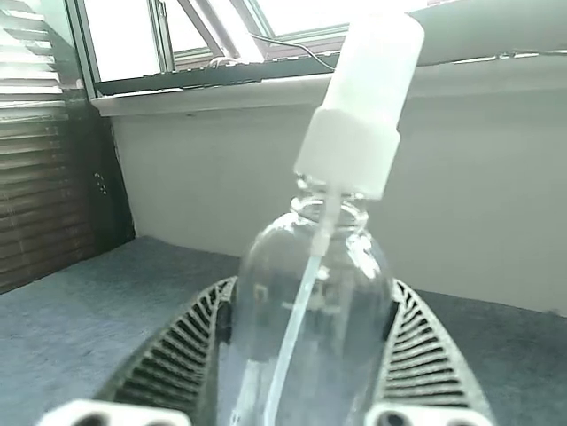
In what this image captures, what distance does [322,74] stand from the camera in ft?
1.498

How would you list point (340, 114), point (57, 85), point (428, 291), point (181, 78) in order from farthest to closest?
point (57, 85) → point (181, 78) → point (428, 291) → point (340, 114)

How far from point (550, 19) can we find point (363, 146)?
0.342m

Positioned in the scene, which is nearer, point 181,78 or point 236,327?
point 236,327

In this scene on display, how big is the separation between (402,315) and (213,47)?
2.192ft

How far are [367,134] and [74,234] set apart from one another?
70.7 centimetres

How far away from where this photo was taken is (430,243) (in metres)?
0.473

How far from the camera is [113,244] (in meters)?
0.743

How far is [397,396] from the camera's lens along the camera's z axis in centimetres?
8.4

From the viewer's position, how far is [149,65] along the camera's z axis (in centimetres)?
65.4

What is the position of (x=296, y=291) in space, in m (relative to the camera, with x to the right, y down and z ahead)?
(0.001, 0.020, 0.104)

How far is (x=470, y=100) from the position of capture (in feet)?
1.327

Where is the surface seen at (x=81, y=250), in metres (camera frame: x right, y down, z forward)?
(-0.369, 0.065, 0.698)

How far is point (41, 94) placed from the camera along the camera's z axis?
618mm

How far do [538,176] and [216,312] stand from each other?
390mm

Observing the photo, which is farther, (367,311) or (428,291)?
(428,291)

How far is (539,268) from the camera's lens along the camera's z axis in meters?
0.416
